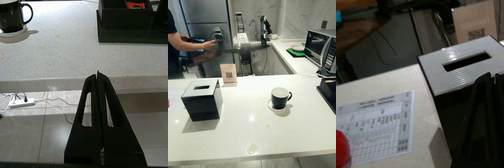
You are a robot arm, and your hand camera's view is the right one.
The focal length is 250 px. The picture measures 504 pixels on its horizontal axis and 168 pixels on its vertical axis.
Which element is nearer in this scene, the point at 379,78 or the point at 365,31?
the point at 379,78

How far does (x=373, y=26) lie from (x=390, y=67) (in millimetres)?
631

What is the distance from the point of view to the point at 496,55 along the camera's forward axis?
0.37 metres

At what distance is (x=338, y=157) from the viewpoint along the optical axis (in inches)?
16.89

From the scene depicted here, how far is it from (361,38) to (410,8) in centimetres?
45.8

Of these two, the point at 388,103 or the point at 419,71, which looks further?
the point at 419,71

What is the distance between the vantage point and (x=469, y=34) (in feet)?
2.04

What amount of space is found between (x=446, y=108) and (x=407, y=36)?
1.62 meters

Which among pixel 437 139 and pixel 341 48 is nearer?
pixel 437 139

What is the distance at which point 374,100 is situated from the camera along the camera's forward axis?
637 mm

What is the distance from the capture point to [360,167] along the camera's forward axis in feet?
1.47

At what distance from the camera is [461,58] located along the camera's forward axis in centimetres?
39.0

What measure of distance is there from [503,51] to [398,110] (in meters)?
0.29

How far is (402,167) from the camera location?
1.398ft

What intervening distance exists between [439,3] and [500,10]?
2.035ft

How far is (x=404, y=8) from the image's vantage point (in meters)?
1.54

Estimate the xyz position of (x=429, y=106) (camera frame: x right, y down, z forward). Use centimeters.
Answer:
(2.3, 5.0, 56.2)

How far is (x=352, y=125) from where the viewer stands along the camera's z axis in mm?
565

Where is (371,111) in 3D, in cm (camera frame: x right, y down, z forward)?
(-10.5, 6.2, 59.8)

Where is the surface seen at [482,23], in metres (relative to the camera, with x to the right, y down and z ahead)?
(0.152, -0.147, 0.608)

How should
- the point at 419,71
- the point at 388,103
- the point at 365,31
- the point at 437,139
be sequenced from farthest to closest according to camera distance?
the point at 365,31 → the point at 419,71 → the point at 388,103 → the point at 437,139

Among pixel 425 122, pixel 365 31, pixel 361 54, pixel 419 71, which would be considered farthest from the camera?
pixel 361 54

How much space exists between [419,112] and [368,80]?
24.5 centimetres
